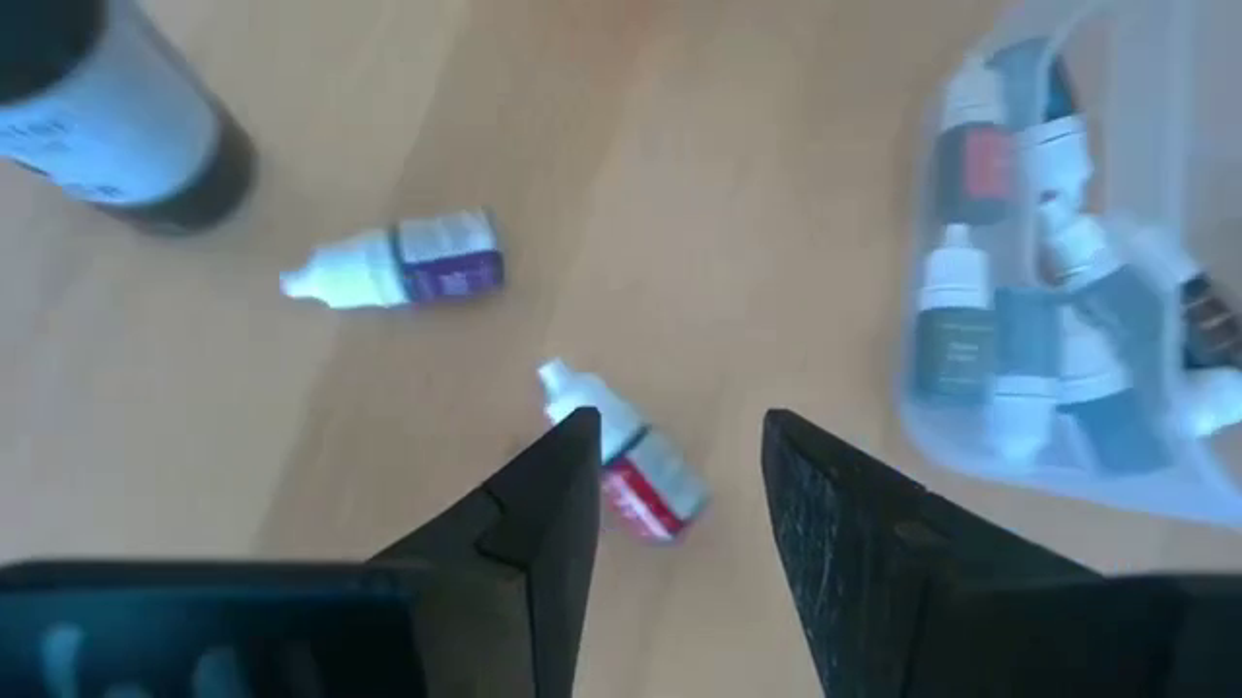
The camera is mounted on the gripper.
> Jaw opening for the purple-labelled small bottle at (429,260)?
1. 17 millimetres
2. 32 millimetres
1
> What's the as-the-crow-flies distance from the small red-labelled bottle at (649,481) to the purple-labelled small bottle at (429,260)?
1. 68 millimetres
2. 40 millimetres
1
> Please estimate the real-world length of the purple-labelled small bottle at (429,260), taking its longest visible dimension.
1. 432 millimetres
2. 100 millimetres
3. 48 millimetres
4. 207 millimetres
3
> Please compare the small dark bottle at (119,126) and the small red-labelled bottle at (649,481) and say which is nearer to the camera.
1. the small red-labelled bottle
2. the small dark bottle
2
